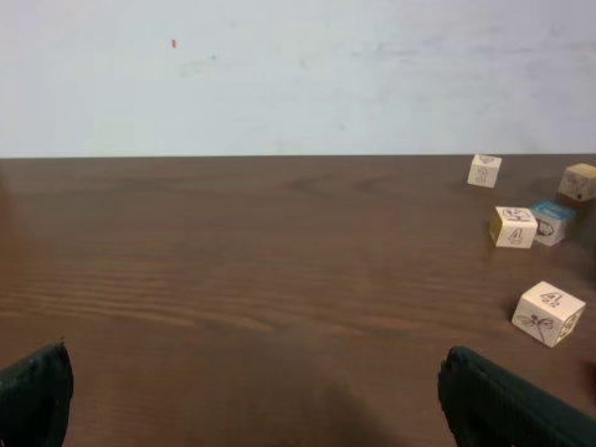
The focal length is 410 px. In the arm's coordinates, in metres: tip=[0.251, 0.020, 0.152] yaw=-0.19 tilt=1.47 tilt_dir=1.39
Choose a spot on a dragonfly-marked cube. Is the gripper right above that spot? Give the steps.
Dragonfly-marked cube: at (549, 309)
Going straight down, the gripper lands: below the image
Offset right in the image ≈ 0.200 m
Offset up in the image ≈ 0.144 m
Image right, in the arm's axes = (cos(yaw), sin(yaw)) = (cos(-0.19), sin(-0.19)) = (0.982, -0.189)
Image up, in the arm's axes = (-sin(yaw), cos(yaw)) = (0.189, 0.982)
Move = offset right × image right + offset up × image up = 0.200 × (0.982, -0.189) + 0.144 × (0.189, 0.982) = (0.224, 0.104) m
Target = tip + move = (0.251, 0.020) + (0.224, 0.104) = (0.475, 0.124) m
Length of the move = √(0.224² + 0.104²) = 0.247 m
Lined up (within 0.02 m)? 0.247 ≥ 0.02, so no
